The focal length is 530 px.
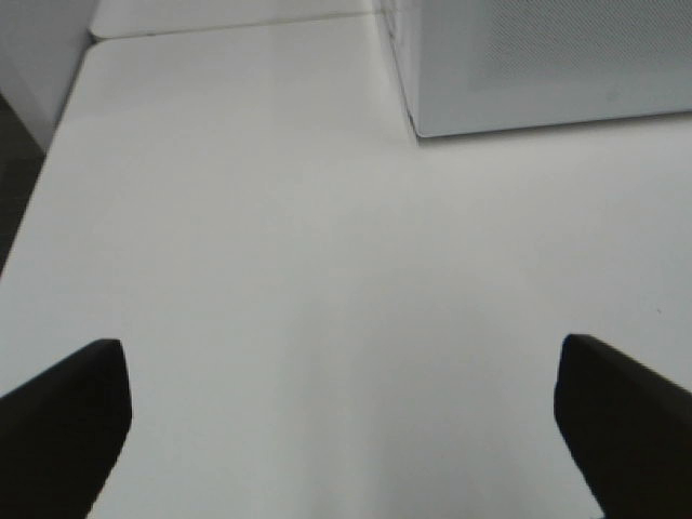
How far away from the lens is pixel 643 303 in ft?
1.282

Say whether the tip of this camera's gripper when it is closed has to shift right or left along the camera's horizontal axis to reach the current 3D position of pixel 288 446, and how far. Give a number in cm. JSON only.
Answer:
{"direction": "left", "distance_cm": 3.6}

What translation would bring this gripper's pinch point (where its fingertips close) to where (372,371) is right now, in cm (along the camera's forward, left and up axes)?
(25.6, -2.0, -6.4)

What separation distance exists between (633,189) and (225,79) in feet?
1.384

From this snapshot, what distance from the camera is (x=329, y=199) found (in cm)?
47.7

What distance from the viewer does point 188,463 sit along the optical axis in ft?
1.147

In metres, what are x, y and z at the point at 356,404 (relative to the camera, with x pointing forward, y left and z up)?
(0.363, -0.008, -0.115)

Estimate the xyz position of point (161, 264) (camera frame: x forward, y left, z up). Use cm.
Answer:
(44.9, 15.3, -2.4)

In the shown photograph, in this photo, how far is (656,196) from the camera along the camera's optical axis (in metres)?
0.448

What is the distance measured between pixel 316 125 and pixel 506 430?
331mm

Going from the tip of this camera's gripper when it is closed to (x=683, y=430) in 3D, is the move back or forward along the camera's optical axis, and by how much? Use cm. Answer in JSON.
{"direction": "back", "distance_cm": 3.9}

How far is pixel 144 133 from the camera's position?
1.807 ft

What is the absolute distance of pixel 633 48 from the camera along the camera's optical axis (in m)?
0.436

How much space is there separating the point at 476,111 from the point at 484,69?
1.76 inches

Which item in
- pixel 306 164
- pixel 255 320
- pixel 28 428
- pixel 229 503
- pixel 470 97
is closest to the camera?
pixel 28 428

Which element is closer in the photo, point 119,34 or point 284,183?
point 284,183

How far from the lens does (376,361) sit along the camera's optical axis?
1.250 ft

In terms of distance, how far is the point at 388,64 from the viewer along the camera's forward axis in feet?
1.920

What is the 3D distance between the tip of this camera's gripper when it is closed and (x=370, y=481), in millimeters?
245

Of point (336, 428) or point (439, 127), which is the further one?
point (439, 127)

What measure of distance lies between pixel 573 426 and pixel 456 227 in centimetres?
33.8

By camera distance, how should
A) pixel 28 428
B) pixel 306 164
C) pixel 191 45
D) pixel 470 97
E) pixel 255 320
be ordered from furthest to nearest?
pixel 191 45 → pixel 306 164 → pixel 470 97 → pixel 255 320 → pixel 28 428

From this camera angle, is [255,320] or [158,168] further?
[158,168]

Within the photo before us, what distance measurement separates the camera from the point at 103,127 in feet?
1.849

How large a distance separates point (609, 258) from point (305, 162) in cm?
27.3

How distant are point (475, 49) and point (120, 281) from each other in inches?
13.41

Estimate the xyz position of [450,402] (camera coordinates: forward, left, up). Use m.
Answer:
(0.359, -0.071, -0.112)
